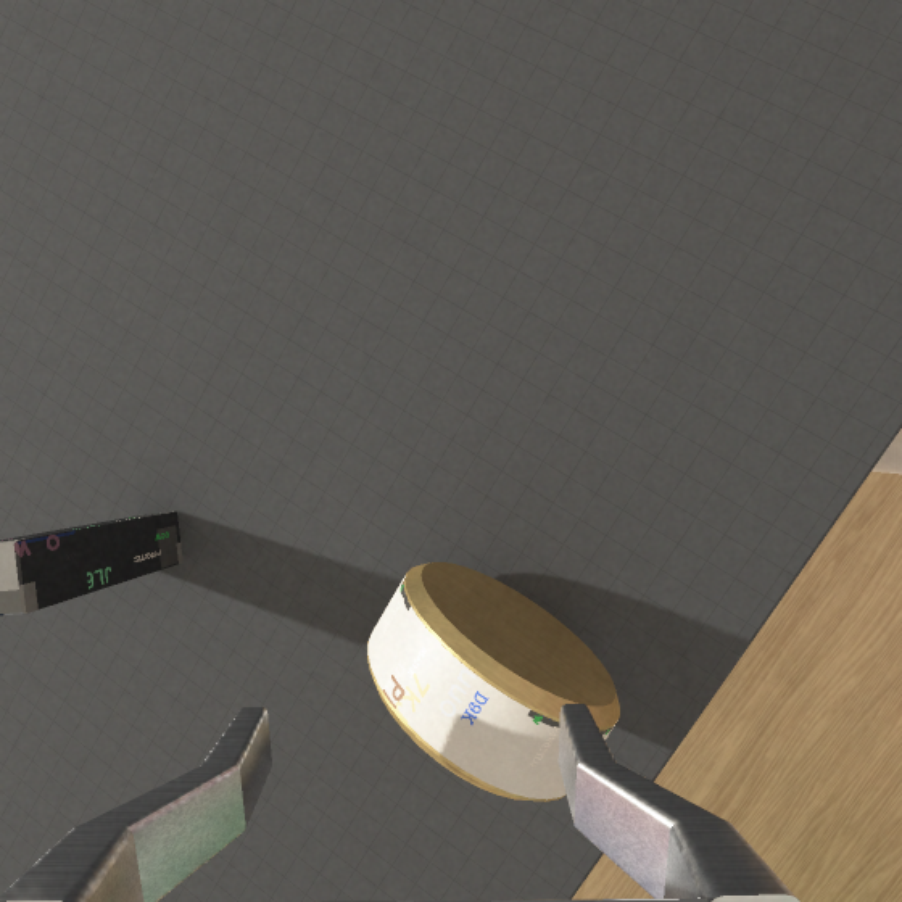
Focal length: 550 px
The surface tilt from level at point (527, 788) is 31°.
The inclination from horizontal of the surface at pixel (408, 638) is 43°.
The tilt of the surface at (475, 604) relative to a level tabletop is 90°.
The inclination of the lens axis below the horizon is 79°.
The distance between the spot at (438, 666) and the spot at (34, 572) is 6 inches.
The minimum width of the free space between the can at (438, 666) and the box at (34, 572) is 4 inches.
